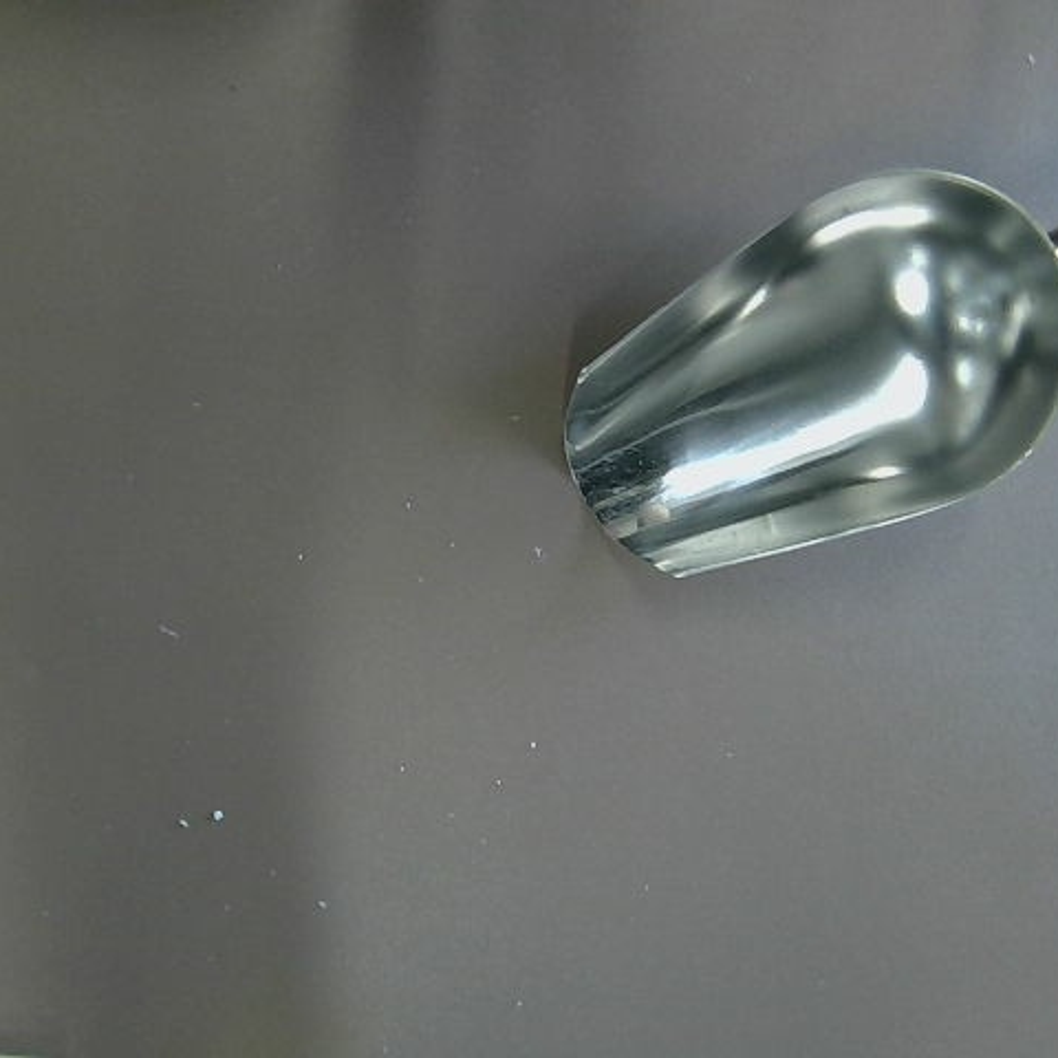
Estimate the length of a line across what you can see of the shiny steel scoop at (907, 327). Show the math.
Physical size ≈ 9.7 cm
Edge pixels: (838, 189), (985, 483)
Apparent size = √((985 - 838)² + (483 - 189)²) = 329 px
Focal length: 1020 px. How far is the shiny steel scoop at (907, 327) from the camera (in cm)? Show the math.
Depth = focal length × physical size / apparent size = 1020 × 9.7 / 329 = 30.1 cm
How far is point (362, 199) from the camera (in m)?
0.32
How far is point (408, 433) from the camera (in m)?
0.32
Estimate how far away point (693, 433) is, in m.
0.31
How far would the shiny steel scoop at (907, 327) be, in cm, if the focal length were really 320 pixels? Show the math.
Depth = focal length × physical size / apparent size = 320 × 9.7 / 329 = 9.4 cm
